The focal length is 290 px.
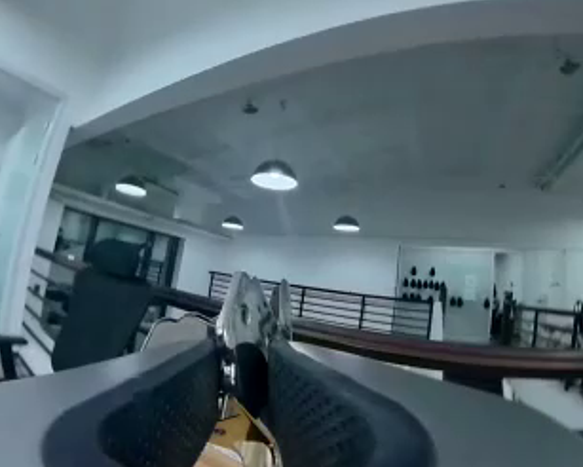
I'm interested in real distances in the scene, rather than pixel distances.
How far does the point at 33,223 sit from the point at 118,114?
1.294 metres

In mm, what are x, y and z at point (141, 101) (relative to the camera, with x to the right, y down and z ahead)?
(-1113, -988, 1836)

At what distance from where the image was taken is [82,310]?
1118 millimetres

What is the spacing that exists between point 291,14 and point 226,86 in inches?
23.64

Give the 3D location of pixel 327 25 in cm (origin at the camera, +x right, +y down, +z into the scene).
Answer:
(20.7, -99.8, 120.3)

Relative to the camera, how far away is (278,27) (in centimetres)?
133.7

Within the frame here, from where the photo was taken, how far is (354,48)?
1.298 m

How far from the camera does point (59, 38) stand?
6.421 ft

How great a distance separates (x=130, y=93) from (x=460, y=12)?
223.3cm

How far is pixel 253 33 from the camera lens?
1.409 metres

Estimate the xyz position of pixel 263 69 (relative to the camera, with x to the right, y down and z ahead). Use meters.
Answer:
(-0.143, -0.943, 1.495)

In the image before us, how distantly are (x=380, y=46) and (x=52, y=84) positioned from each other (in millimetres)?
2928

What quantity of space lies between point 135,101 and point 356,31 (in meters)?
1.639

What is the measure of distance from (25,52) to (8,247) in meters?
1.941

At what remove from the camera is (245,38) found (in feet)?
4.678

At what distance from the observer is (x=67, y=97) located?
7.070 ft

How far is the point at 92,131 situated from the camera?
2.313 metres

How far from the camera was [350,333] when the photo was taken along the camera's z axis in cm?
92.6
